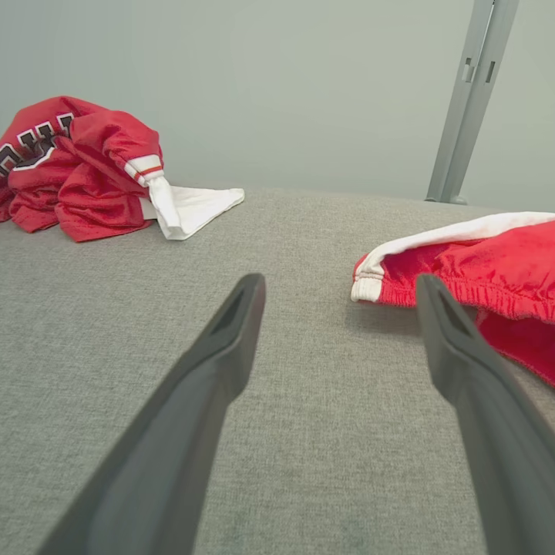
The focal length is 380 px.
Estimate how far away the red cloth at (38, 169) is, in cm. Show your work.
True span: about 10.8 cm
Opposite edges: (35, 230), (42, 102)
Span in the image = sqrt((42 - 35)^2 + (230 - 102)^2) = 128 px
Depth = focal length * true span / span in the image = 380 * 10.8 / 128 = 32.1 cm
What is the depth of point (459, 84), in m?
0.669
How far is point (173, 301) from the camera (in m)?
0.254
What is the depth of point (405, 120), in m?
0.700
